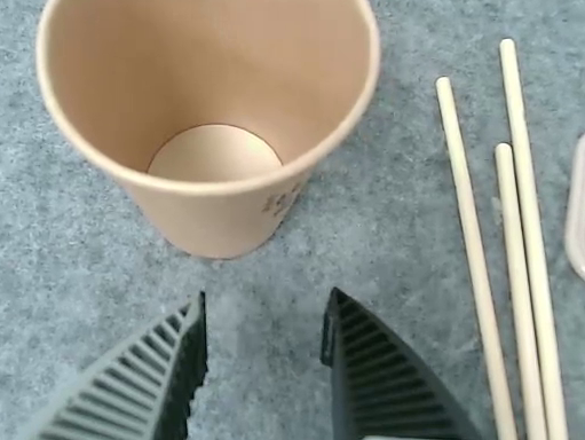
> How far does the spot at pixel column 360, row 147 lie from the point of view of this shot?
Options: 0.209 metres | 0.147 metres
0.209 metres
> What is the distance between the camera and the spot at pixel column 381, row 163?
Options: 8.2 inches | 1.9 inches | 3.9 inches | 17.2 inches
8.2 inches
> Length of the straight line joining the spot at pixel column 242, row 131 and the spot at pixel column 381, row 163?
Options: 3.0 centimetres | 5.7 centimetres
5.7 centimetres
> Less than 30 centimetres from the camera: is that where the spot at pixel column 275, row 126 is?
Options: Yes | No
Yes
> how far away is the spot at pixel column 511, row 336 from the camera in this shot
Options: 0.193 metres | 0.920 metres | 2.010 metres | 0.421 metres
0.193 metres
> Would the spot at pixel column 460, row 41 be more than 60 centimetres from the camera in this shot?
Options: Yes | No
No
